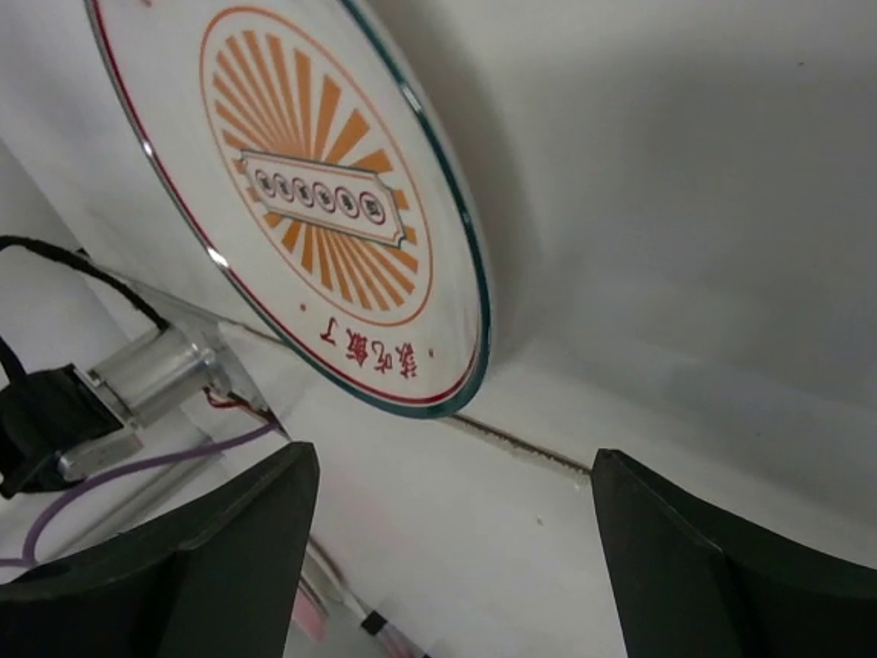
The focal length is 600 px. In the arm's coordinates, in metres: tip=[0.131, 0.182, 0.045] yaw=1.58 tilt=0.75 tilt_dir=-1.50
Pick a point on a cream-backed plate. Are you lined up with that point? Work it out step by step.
Cream-backed plate: pixel (290, 136)
Where the gripper would land if lowered straight down: (589, 328)
Error right in the picture ≈ -0.126 m
Error up in the picture ≈ 0.014 m
Picture right, in the arm's axes = (cos(yaw), sin(yaw)) = (cos(1.58), sin(1.58)) = (-0.009, 1.000)
Picture up, in the arm's axes = (-sin(yaw), cos(yaw)) = (-1.000, -0.009)
Move = error right × picture right + error up × picture up = -0.126 × (-0.009, 1.000) + 0.014 × (-1.000, -0.009) = (-0.013, -0.126) m
Target = tip + move = (0.131, 0.182) + (-0.013, -0.126) = (0.118, 0.056) m
Distance to move = √((-0.013)² + (-0.126)²) = 0.127 m
Lined up (within 0.02 m)? 0.127 ≥ 0.02, so no
